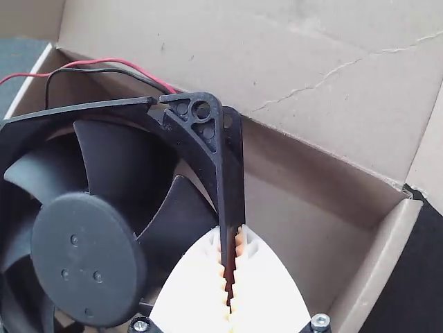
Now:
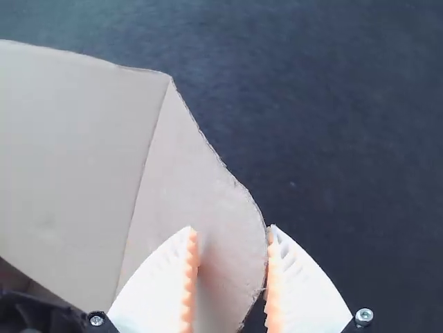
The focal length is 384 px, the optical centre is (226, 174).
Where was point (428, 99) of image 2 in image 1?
out of view
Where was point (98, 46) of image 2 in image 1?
out of view
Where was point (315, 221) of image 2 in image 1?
out of view
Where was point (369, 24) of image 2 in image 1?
out of view
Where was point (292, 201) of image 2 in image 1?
out of view
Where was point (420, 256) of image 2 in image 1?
out of view
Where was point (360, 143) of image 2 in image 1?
out of view
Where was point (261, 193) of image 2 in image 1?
out of view
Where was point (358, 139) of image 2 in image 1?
out of view
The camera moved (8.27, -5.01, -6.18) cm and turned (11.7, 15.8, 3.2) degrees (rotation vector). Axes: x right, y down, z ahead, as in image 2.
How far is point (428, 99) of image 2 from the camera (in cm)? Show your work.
Match in image 1: out of view, so can't triangulate
Estimated depth ≈ 35.6 cm
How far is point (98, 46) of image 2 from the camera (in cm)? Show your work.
Match in image 1: out of view, so can't triangulate
Estimated depth ≈ 37.6 cm
